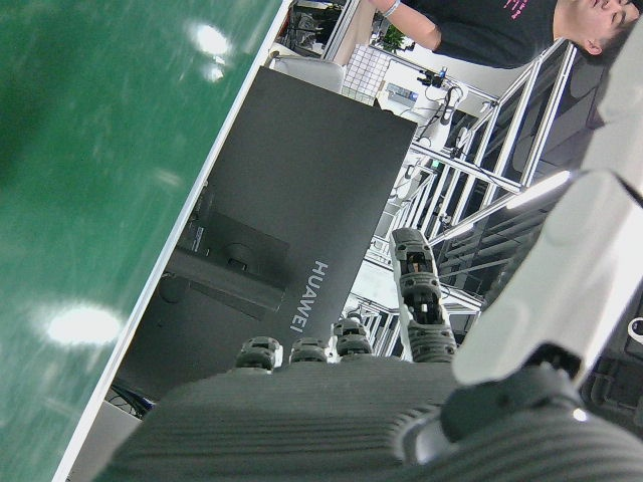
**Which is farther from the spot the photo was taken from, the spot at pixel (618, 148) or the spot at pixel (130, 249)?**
spot at pixel (130, 249)

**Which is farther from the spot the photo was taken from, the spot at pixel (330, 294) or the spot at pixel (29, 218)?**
spot at pixel (330, 294)

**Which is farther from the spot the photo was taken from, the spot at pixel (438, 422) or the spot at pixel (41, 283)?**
spot at pixel (41, 283)

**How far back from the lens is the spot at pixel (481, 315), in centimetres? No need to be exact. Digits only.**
8

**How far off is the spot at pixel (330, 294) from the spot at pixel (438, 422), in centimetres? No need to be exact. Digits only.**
56

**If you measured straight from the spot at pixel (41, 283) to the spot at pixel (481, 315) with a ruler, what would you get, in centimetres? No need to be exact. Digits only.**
16

